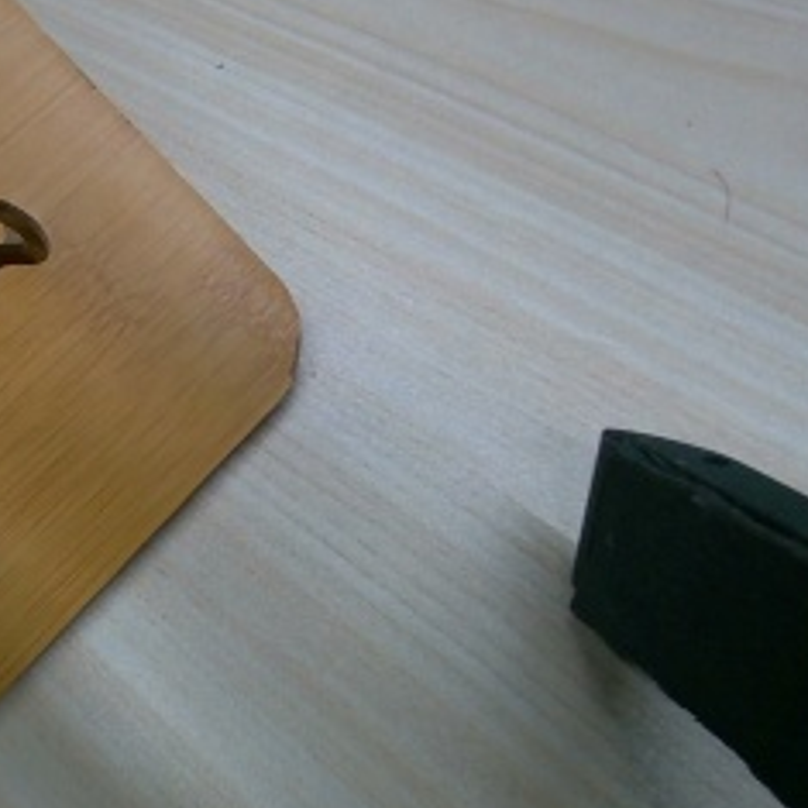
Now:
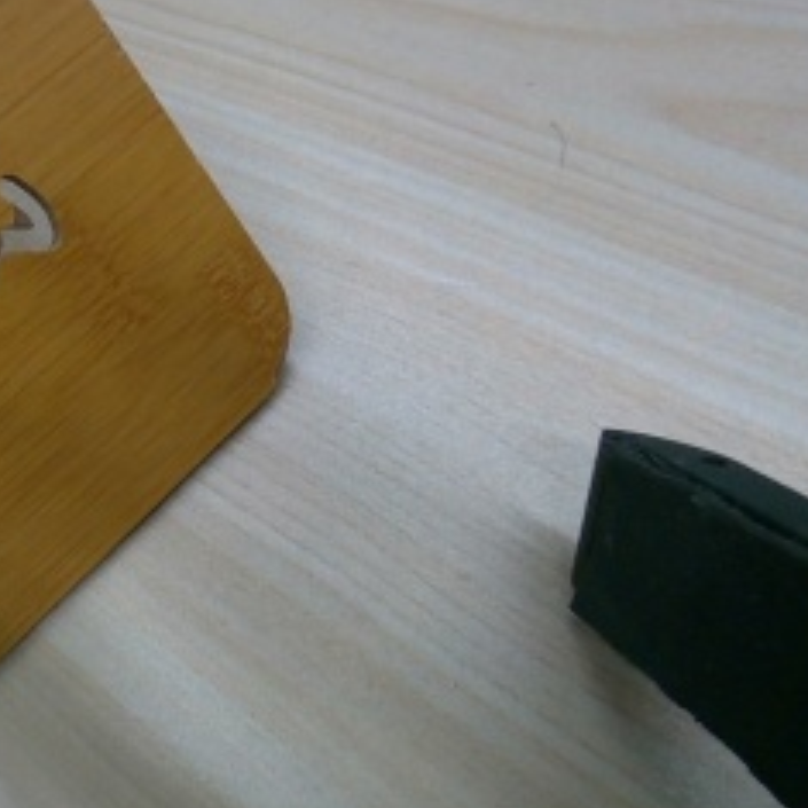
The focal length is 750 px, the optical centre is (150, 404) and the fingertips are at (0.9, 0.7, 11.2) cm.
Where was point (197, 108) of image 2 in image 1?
[312, 111]
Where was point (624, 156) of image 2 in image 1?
[796, 216]
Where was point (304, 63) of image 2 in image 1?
[434, 75]
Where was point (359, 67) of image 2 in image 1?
[496, 85]
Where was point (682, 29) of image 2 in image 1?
out of view
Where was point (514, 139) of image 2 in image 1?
[672, 185]
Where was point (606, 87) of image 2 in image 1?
[777, 136]
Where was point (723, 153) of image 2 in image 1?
out of view
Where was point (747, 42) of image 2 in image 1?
out of view
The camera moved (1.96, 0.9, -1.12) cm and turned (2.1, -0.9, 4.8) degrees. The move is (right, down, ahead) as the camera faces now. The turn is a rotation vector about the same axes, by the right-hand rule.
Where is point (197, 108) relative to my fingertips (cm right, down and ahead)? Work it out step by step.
Same point in image 1: (312, 111)
Lens distortion: small
Without the rotation = (312, 111) rotated by (-2.1, 0.9, -4.8) degrees = (298, 129)
Disparity in x = 298 - 197 = 101 px
Pixels from centre = 298 - 150 = 148 px
Depth = (focal length * move right - pixels from centre * move ahead) / disparity = (750 * 1.96 - 148 * (-1.12)) / 101 = (1470 - (-165.76)) / 101 = 1635.76 / 101 = 16.2 cm
Right of the camera = (x - centre x) * depth / focal length = (197 - 150) * 16.2 / 750 = 1.0 cm
Down from the camera = (y - centre y) * depth / focal length = (108 - 404) * 16.2 / 750 = -6.4 cm
Offset = (right, down, depth) - fingertips = (1.0, -6.4, 16.2) - (0.9, 0.7, 11.2) = (0.1, -7.1, 5.0) cm
Between the fingers? no
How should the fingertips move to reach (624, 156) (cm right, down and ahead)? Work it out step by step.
Same point in image 1: (796, 216)
Lens distortion: small
Without the rotation = (796, 216) rotated by (-2.1, 0.9, -4.8) degrees = (793, 189)
Disparity in x = 793 - 624 = 169 px
Pixels from centre = 793 - 150 = 643 px
Depth = (focal length * move right - pixels from centre * move ahead) / disparity = (750 * 1.96 - 643 * (-1.12)) / 169 = (1470 - (-720.16)) / 169 = 2190.16 / 169 = 13.0 cm
Right of the camera = (x - centre x) * depth / focal length = (624 - 150) * 13.0 / 750 = 8.2 cm
Down from the camera = (y - centre y) * depth / focal length = (156 - 404) * 13.0 / 750 = -4.3 cm
Offset = (right, down, depth) - fingertips = (8.2, -4.3, 13.0) - (0.9, 0.7, 11.2) = (7.3, -5.0, 1.8) cm
Between the fingers? no
